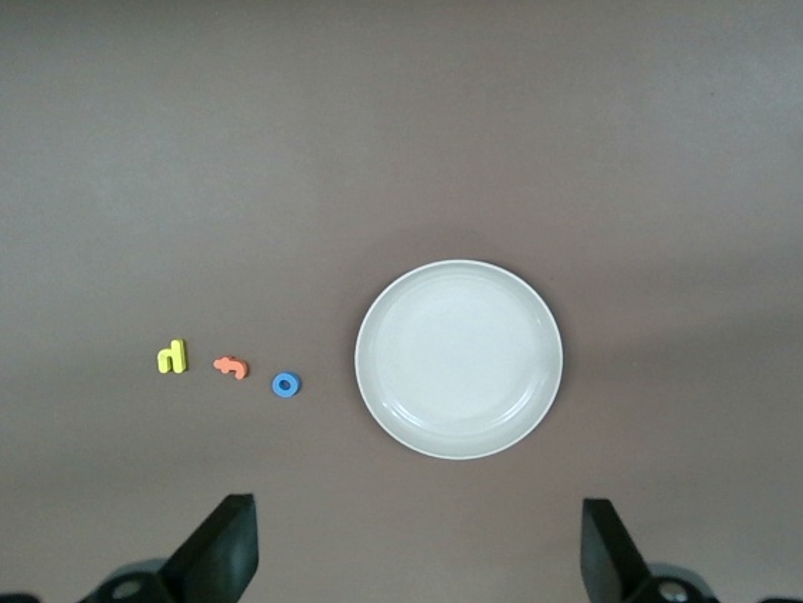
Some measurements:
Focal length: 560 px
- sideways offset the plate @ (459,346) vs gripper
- It comes to 13 millimetres right.
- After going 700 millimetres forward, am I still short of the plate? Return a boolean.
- False
